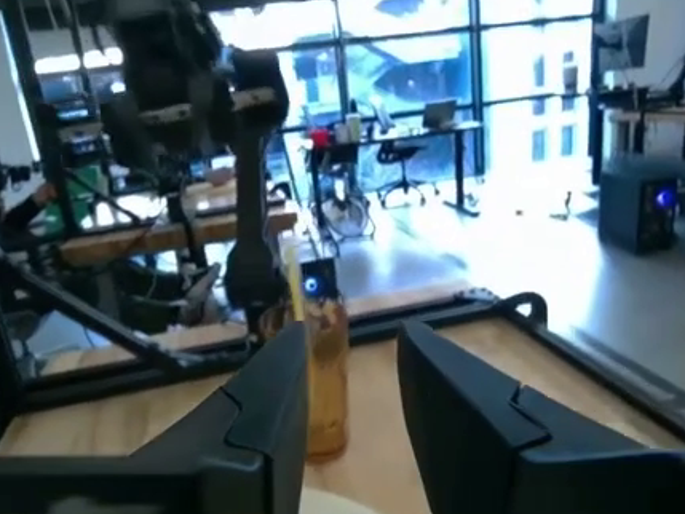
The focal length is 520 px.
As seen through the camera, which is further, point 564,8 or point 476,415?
point 564,8

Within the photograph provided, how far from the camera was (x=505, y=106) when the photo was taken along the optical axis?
4896 mm

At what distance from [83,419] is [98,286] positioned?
3.763ft

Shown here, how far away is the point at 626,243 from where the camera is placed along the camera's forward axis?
331.3cm

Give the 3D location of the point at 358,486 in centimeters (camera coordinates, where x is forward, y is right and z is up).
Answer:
(50.6, 1.5, -22.3)

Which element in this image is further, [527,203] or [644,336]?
[527,203]

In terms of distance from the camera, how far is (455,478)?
3.24 inches

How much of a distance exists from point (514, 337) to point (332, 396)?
1.143 feet

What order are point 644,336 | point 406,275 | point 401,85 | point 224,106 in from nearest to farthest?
point 224,106 < point 644,336 < point 406,275 < point 401,85

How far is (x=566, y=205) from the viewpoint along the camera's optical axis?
163.25 inches

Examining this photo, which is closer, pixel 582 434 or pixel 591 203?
pixel 582 434

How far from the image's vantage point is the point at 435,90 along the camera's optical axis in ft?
15.629

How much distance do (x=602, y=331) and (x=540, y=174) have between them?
9.296ft

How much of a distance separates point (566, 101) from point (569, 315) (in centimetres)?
294.3

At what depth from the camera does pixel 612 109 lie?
147.39 inches

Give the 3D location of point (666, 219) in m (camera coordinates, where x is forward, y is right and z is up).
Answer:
(3.234, 1.957, 0.227)

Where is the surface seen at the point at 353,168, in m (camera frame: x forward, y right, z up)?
(4.150, 0.081, 0.703)

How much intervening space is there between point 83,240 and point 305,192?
2608 millimetres

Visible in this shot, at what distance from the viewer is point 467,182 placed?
501.0 centimetres

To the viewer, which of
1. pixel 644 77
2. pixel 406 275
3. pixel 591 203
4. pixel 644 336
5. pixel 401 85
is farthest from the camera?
pixel 401 85

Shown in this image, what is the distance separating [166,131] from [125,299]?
1.519 m

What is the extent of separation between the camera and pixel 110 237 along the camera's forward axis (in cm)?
163.9

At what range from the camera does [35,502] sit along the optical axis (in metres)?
0.033
